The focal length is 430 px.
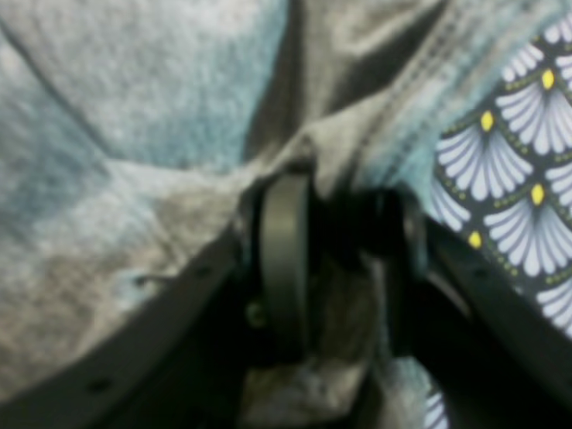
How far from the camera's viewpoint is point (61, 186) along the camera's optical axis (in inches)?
4.36

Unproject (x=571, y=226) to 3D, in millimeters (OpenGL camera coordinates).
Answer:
(90, -4, -123)

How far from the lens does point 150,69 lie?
11.2 cm

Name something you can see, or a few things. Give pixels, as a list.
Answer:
- T-shirt [40, 116]

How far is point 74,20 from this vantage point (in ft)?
0.371

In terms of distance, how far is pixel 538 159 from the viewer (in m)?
0.127

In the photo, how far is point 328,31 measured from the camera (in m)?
0.111

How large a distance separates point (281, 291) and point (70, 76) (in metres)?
0.076

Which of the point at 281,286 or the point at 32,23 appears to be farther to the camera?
the point at 32,23

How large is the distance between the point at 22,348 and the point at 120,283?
2.5 centimetres

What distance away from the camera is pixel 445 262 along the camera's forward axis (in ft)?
0.259

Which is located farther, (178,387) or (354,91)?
(354,91)

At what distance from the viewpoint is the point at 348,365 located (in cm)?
10.0

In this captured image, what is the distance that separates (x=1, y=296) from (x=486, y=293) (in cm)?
10.6

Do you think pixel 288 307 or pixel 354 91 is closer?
pixel 288 307

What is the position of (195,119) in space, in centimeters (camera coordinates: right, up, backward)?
(-2.2, 2.4, -11.3)

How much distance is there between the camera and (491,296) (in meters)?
0.069
